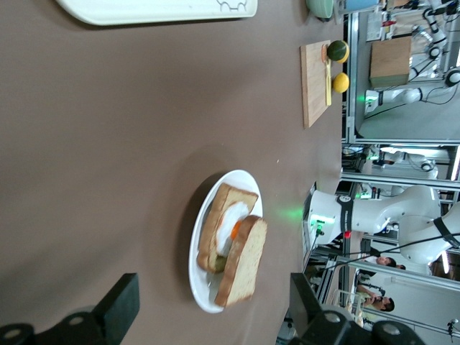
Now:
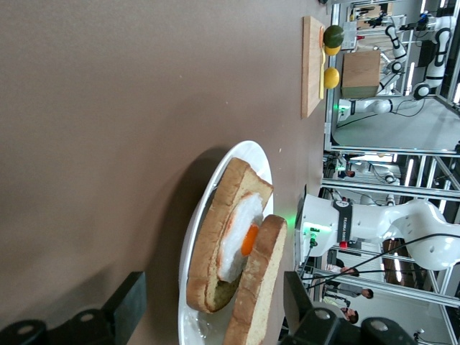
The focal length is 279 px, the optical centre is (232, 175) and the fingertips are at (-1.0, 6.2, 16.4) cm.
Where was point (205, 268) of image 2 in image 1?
[207, 247]
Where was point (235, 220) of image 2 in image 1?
[224, 219]
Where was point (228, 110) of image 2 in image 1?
[224, 148]
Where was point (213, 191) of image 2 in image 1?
[212, 202]
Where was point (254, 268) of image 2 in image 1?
[236, 247]
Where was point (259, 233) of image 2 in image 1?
[240, 227]
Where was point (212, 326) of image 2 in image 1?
[215, 282]
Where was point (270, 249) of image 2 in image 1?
[246, 236]
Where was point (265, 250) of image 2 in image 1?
[243, 237]
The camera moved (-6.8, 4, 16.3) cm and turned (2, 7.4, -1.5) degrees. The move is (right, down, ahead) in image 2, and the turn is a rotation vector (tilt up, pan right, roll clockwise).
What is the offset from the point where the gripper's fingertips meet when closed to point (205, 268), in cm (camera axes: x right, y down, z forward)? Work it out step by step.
In image 1: (207, 247)
Lens distortion: small
Without the rotation = (207, 247) rotated by (-2, -7.4, 1.5) degrees = (168, 258)
Shift in x = 168 − 205 = -37 px
Pixels from centre = 168 − 232 = -64 px
Depth = (focal length × move right − pixels from centre × move ahead) / shift = (279 × (-6.8) − (-64) × 16.3) / (-37) = (-1897.2 − (-1043.2)) / (-37) = -854 / (-37) = 23.1 cm
Right of the camera = (x − centre x) × depth / focal length = (205 − 232) × 23.1 / 279 = -2.2 cm
Down from the camera = (y − centre y) × depth / focal length = (268 − 175) × 23.1 / 279 = 7.7 cm
Offset = (right, down, depth) − fingertips = (-2.2, 7.7, 23.1) − (-1.0, 6.2, 16.4) = (-1.2, 1.5, 6.7) cm
Is that point where the fingertips would close? no
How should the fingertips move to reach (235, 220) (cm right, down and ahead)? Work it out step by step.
In image 1: (224, 219)
Lens distortion: small
Without the rotation = (224, 219) rotated by (-2, -7.4, 1.5) degrees = (186, 229)
Shift in x = 186 − 235 = -49 px
Pixels from centre = 186 − 232 = -46 px
Depth = (focal length × move right − pixels from centre × move ahead) / shift = (279 × (-6.8) − (-46) × 16.3) / (-49) = (-1897.2 − (-749.8)) / (-49) = -1147.4 / (-49) = 23.4 cm
Right of the camera = (x − centre x) × depth / focal length = (235 − 232) × 23.4 / 279 = 0.3 cm
Down from the camera = (y − centre y) × depth / focal length = (220 − 175) × 23.4 / 279 = 3.8 cm
Offset = (right, down, depth) − fingertips = (0.3, 3.8, 23.4) − (-1.0, 6.2, 16.4) = (1.3, -2.4, 7.0) cm
Is that point where the fingertips would close? no
